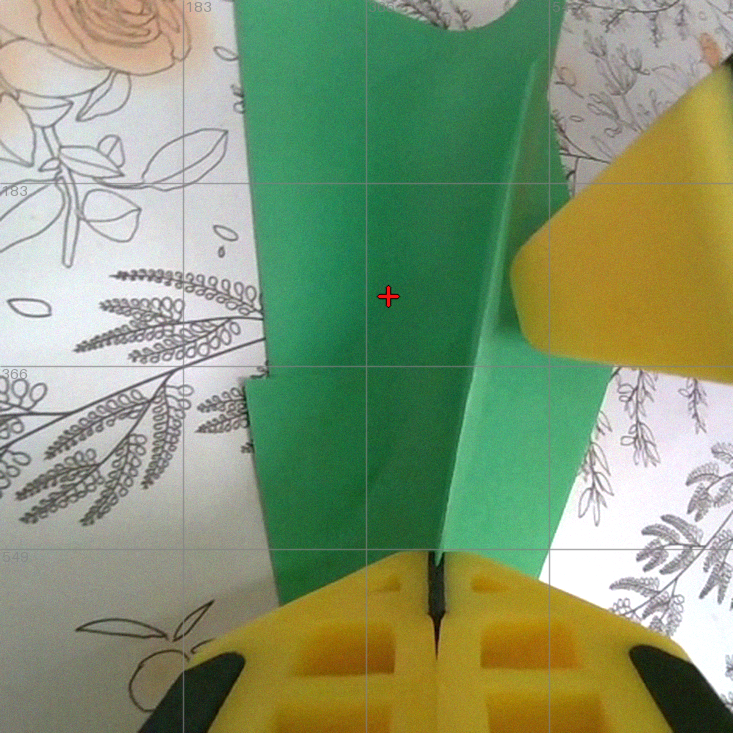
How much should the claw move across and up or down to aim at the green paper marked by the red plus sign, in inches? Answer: Left by 0.4 inches, up by 1.1 inches.
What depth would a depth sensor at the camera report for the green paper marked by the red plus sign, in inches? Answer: Approx. 5.0 inches.
